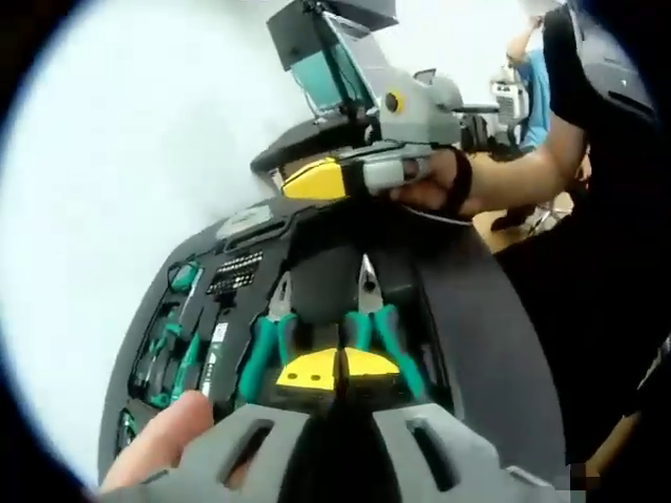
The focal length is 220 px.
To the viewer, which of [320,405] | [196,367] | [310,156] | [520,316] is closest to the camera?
[320,405]

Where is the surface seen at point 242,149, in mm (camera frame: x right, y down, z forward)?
(-508, -548, 1033)

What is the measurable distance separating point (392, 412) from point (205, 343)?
0.655ft

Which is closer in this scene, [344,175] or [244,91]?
[344,175]

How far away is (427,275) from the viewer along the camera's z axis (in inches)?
6.28

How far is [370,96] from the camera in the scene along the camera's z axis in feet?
1.216

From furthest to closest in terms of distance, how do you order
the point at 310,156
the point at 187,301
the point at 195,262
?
the point at 310,156 > the point at 195,262 > the point at 187,301

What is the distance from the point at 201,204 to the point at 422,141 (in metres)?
0.801

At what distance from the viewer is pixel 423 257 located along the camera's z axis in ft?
0.574

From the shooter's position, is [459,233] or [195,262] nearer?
[459,233]

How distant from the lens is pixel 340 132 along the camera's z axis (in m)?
0.886

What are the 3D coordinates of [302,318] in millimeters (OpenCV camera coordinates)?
(-26, 53, 168)

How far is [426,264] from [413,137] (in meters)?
0.116

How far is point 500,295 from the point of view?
0.418 feet

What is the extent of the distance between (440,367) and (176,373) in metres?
0.240

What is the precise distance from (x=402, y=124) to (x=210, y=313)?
28.0cm

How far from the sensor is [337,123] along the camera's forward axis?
0.916 m

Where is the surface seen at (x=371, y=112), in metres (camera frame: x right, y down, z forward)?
(0.071, -0.279, 0.380)

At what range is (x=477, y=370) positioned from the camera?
95 mm

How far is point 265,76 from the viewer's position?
1360 mm

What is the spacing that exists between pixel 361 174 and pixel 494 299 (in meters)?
0.141

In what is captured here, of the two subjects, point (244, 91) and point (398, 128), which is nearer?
point (398, 128)

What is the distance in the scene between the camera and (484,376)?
0.294 ft
